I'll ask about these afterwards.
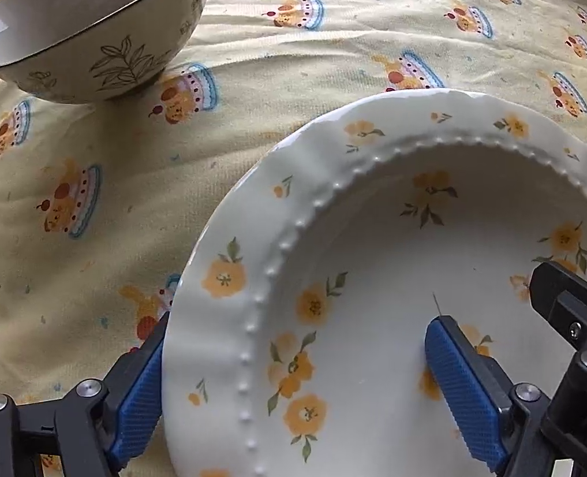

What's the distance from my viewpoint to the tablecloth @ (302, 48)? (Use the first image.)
17.1 cm
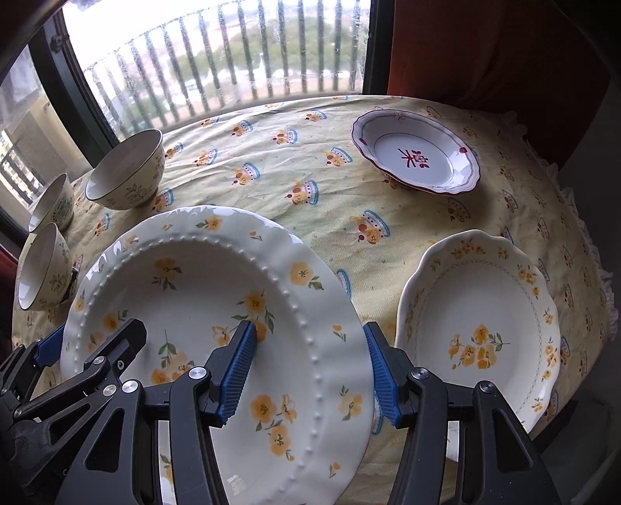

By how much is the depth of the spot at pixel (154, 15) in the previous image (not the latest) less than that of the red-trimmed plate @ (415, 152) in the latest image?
17.9 cm
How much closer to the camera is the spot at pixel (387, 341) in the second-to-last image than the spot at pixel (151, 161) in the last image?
9.3 cm
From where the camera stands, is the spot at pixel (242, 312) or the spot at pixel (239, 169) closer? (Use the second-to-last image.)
The spot at pixel (242, 312)
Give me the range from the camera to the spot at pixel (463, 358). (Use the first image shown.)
9.0 cm
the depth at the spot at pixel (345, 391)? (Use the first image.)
11.1 cm
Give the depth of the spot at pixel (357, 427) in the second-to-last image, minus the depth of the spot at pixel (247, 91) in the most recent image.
-144.0 cm
